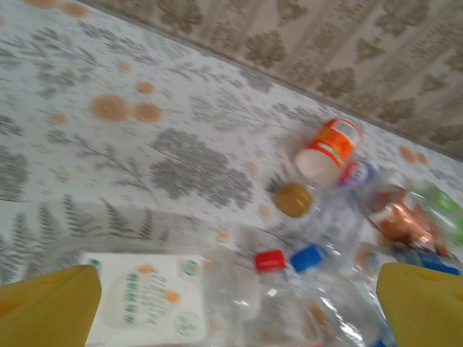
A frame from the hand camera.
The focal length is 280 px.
Input: Tell me if the red cap would slide into a 0.3 inches opening without touching the sides. True or false?
Output: False
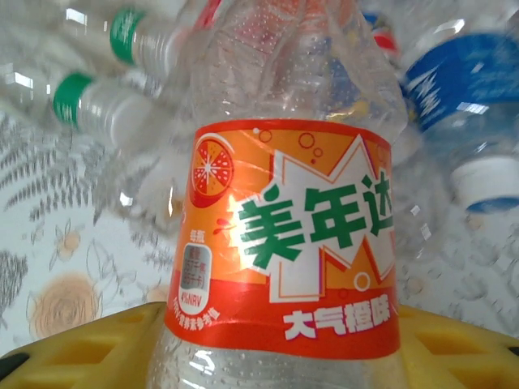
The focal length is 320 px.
Input: Tell me if the orange-label bottle would slide into a 4 inches opening without touching the sides. True or false?
Output: True
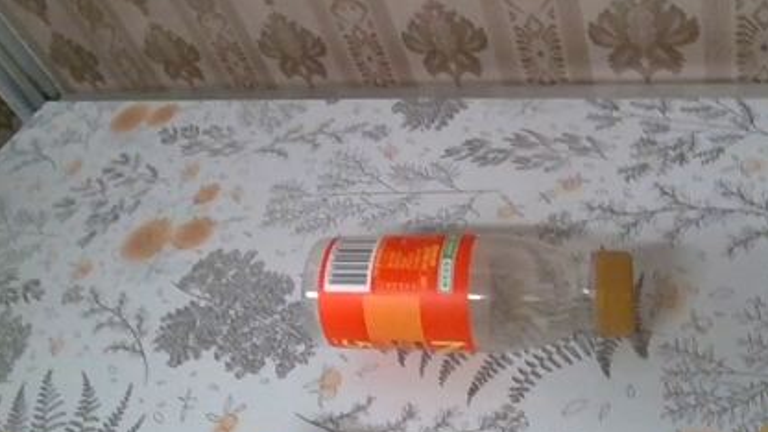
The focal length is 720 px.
Input: Tell me if the label at [390, 290] would slide into a 2 inches opening without touching the sides. True or false?
Output: False
